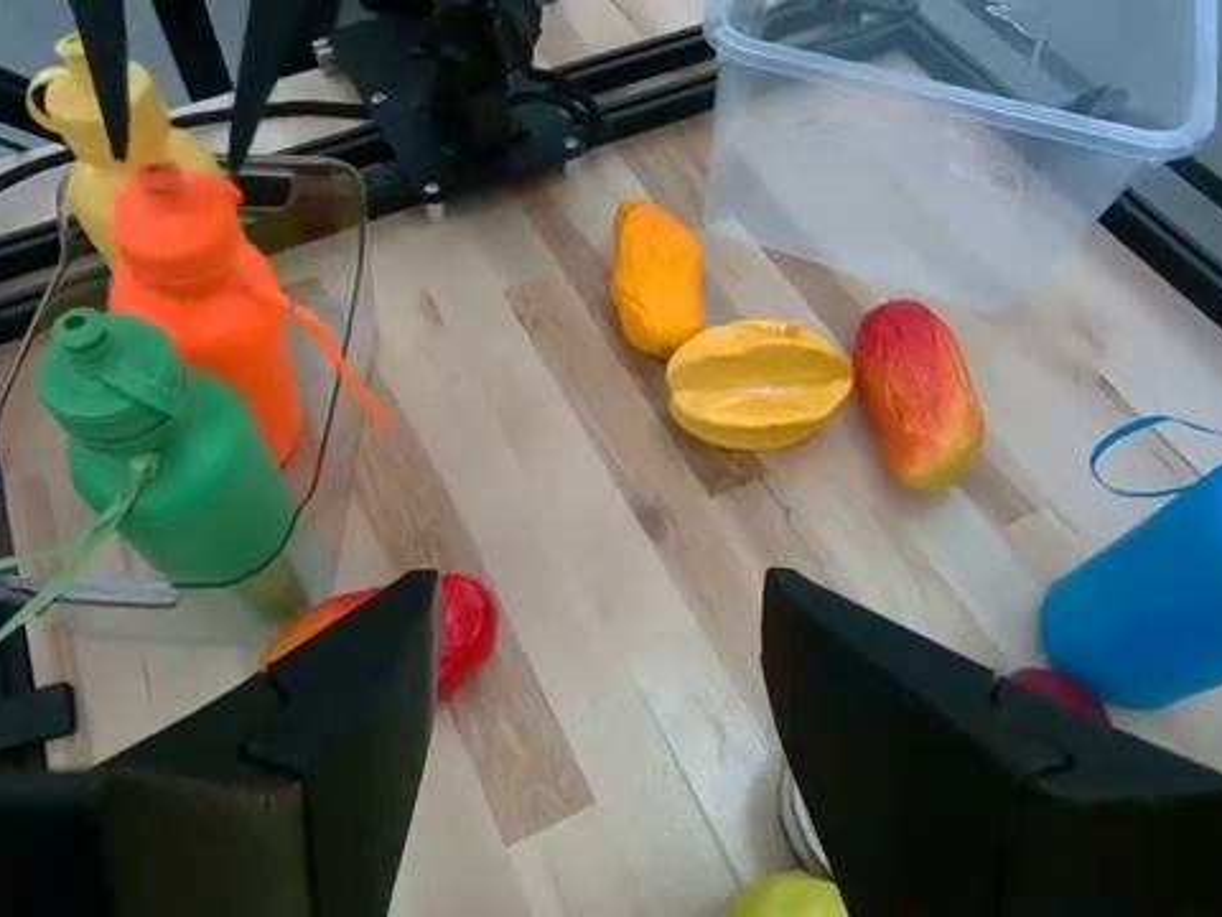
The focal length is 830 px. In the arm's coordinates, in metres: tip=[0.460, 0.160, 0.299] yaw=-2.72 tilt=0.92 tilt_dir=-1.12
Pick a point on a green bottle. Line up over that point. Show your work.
Green bottle: pixel (166, 459)
Spot straight below the gripper: (575, 875)
Error right in the image ≈ -0.156 m
Error up in the image ≈ 0.129 m
Image right, in the arm's axes = (cos(yaw), sin(yaw)) = (cos(-2.72), sin(-2.72)) = (-0.912, -0.409)
Image up, in the arm's axes = (-sin(yaw), cos(yaw)) = (0.409, -0.912)
Move = error right × image right + error up × image up = -0.156 × (-0.912, -0.409) + 0.129 × (0.409, -0.912) = (0.195, -0.054) m
Goal = tip + move = (0.460, 0.160) + (0.195, -0.054) = (0.655, 0.106) m
Distance to move = √(0.195² + (-0.054)²) = 0.202 m
Already lined up (within 0.02 m)? 0.202 ≥ 0.02, so no
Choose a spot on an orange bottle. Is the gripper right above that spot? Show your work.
Orange bottle: pixel (204, 306)
Spot straight below the gripper: (575, 875)
Error right in the image ≈ -0.159 m
Error up in the image ≈ 0.209 m
Image right, in the arm's axes = (cos(yaw), sin(yaw)) = (cos(-2.72), sin(-2.72)) = (-0.912, -0.409)
Image up, in the arm's axes = (-sin(yaw), cos(yaw)) = (0.409, -0.912)
Move = error right × image right + error up × image up = -0.159 × (-0.912, -0.409) + 0.209 × (0.409, -0.912) = (0.230, -0.126) m
Goal = tip + move = (0.460, 0.160) + (0.230, -0.126) = (0.690, 0.034) m
Distance to move = √(0.230² + (-0.126)²) = 0.262 m
Lined up (within 0.02 m)? 0.262 ≥ 0.02, so no
